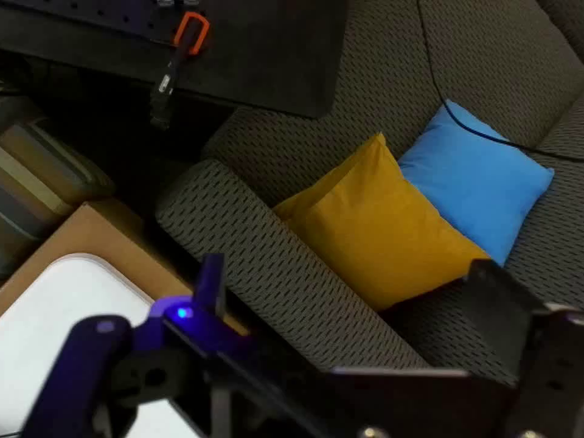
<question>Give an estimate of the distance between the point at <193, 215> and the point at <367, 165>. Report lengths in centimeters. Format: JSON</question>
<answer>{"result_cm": 28.2}</answer>
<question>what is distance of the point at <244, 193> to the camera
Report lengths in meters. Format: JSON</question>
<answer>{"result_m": 0.633}</answer>
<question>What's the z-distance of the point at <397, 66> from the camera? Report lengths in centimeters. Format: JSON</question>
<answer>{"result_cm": 87.8}</answer>
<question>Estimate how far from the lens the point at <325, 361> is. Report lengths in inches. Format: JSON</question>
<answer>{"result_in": 26.2}</answer>
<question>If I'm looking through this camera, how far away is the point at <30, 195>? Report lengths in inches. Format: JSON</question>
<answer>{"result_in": 21.2}</answer>
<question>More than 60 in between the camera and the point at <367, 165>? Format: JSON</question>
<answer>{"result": false}</answer>
